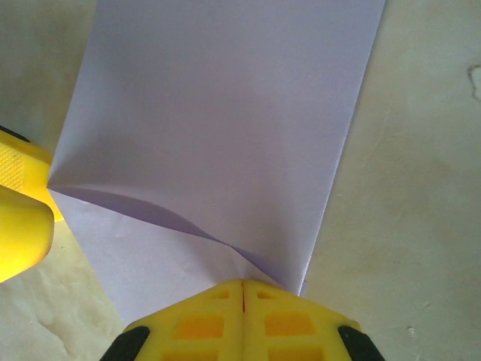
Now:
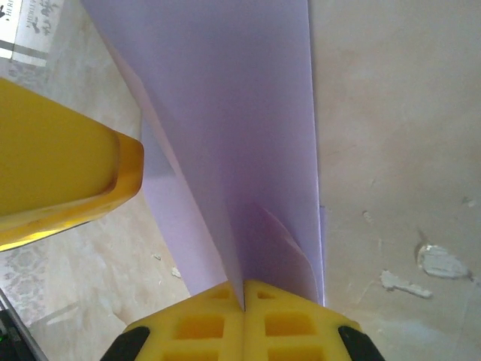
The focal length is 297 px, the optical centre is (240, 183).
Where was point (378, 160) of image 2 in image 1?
[440, 287]
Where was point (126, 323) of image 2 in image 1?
[60, 337]
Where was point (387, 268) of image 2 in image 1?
out of view
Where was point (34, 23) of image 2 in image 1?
out of view
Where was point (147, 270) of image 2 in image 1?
[102, 291]
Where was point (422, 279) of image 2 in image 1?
out of view
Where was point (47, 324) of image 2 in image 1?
out of view
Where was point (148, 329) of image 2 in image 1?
on the gripper
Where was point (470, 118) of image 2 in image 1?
out of view
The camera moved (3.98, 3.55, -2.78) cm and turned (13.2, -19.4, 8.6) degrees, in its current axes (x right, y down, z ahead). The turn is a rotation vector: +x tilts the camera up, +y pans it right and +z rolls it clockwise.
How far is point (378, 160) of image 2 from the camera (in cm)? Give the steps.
Match in image 1: (440, 287)
Lens distortion: small
Without the rotation = (440, 287) rotated by (-13.2, 19.4, -8.6) degrees = (723, 380)
Shift in x = 723 − 378 = 345 px
Pixels from centre = 723 − 240 = 483 px
Depth = (focal length × move right − pixels from centre × move ahead) ÷ shift = (297 × 3.98 − 483 × (-2.78)) ÷ 345 = (1182.06 − (-1342.74)) ÷ 345 = 2524.8 ÷ 345 = 7.3 cm
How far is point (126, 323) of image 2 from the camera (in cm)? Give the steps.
Match in image 1: (60, 337)
Lens distortion: small
Without the rotation = (60, 337) rotated by (-13.2, 19.4, -8.6) degrees = (190, 429)
Shift in y = 429 − 323 = 106 px
Pixels from centre = 429 − 183 = 246 px
Depth = (focal length × move down − pixels from centre × move ahead) ÷ shift = (297 × 3.55 − 246 × (-2.78)) ÷ 106 = (1054.35 − (-683.88)) ÷ 106 = 1738.23 ÷ 106 = 16.4 cm
